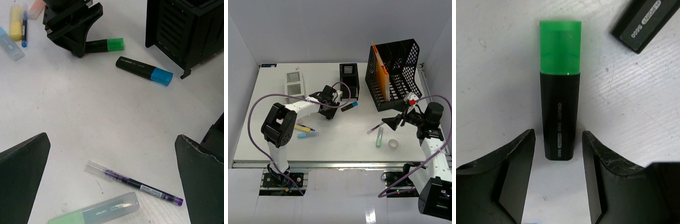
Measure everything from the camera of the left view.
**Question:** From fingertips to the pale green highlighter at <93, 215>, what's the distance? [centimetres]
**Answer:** 17.8 cm

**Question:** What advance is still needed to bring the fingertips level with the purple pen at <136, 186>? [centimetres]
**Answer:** 3.9 cm

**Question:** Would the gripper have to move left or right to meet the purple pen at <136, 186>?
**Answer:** Right

